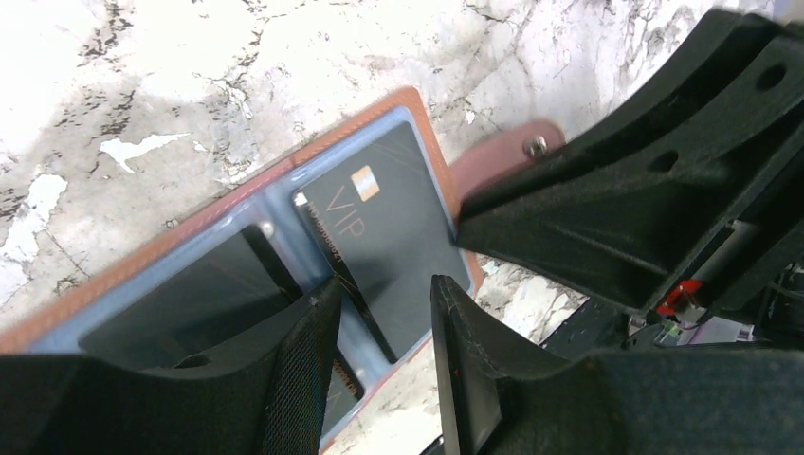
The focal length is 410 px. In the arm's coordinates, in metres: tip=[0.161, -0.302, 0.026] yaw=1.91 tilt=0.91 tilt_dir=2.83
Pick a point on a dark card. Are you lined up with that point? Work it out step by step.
Dark card: at (190, 295)
Spot straight below the gripper: (363, 274)
Gap right in the picture ~ -0.061 m
Gap up in the picture ~ 0.005 m (as if seen from straight overhead; perspective puts the point's pixel below the landing spot)
Picture right, in the arm's axes = (cos(yaw), sin(yaw)) = (cos(1.91), sin(1.91)) = (-0.333, 0.943)
Picture up, in the arm's axes = (-sin(yaw), cos(yaw)) = (-0.943, -0.333)
Move = gap right * picture right + gap up * picture up = -0.061 * (-0.333, 0.943) + 0.005 * (-0.943, -0.333) = (0.016, -0.059) m
New position = tip + move = (0.161, -0.302) + (0.016, -0.059) = (0.177, -0.361) m
Distance to move = sqrt(0.016**2 + (-0.059)**2) = 0.061 m
Lined up (within 0.02 m)? 0.061 >= 0.02, so no
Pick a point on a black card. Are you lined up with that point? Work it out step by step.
Black card: at (389, 238)
Spot straight below the gripper: (363, 274)
Gap right in the picture ~ 0.012 m
Gap up in the picture ~ 0.013 m
Picture right, in the arm's axes = (cos(yaw), sin(yaw)) = (cos(1.91), sin(1.91)) = (-0.333, 0.943)
Picture up, in the arm's axes = (-sin(yaw), cos(yaw)) = (-0.943, -0.333)
Move = gap right * picture right + gap up * picture up = 0.012 * (-0.333, 0.943) + 0.013 * (-0.943, -0.333) = (-0.016, 0.007) m
New position = tip + move = (0.161, -0.302) + (-0.016, 0.007) = (0.145, -0.295) m
Distance to move = sqrt((-0.016)**2 + 0.007**2) = 0.017 m
Lined up (within 0.02 m)? 0.017 < 0.02, so yes
